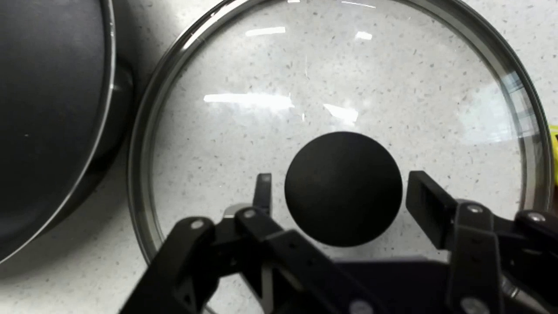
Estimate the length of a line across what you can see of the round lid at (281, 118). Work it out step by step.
Physical size ≈ 26.4 cm
Edges: (132, 135), (534, 90)
Apparent size = sqrt((534 - 132)^2 + (135 - 90)^2) = 405 px
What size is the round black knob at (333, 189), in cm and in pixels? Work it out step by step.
Physical size ≈ 5.7 cm
Edges: (284, 189), (402, 189)
Apparent size = 402 - 284 = 118 px
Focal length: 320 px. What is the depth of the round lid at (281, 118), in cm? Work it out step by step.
Depth = focal length * physical size / apparent size = 320 * 26.4 / 405 = 20.9 cm
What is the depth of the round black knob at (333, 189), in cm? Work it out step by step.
Depth = focal length * physical size / apparent size = 320 * 5.7 / 118 = 15.5 cm
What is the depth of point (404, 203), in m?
0.22
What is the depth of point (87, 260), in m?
0.24
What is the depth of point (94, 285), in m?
0.24
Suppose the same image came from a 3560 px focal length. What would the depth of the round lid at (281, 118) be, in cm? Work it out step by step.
Depth = focal length * physical size / apparent size = 3560 * 26.4 / 405 = 232.1 cm
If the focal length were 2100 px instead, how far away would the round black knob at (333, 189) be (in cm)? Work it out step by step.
Depth = focal length * physical size / apparent size = 2100 * 5.7 / 118 = 101.4 cm
